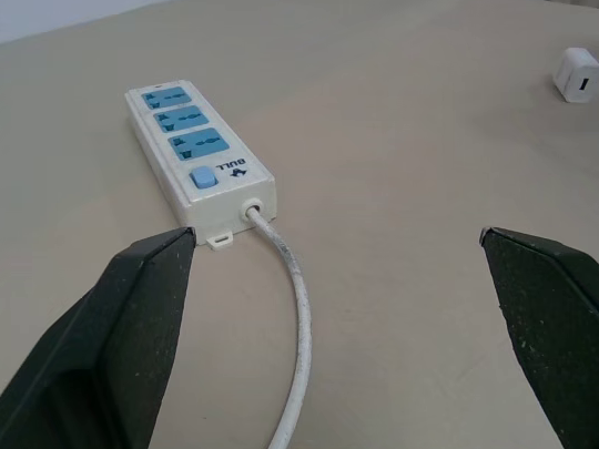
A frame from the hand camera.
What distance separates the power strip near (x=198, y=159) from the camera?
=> 27.1 cm
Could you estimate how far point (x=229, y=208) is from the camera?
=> 25.4 cm
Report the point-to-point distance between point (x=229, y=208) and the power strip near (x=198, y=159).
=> 4.2 cm
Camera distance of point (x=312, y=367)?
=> 19.6 cm
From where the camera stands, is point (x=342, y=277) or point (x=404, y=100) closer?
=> point (x=342, y=277)
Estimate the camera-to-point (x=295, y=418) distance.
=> 17.5 cm
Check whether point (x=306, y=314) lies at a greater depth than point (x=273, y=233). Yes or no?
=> no
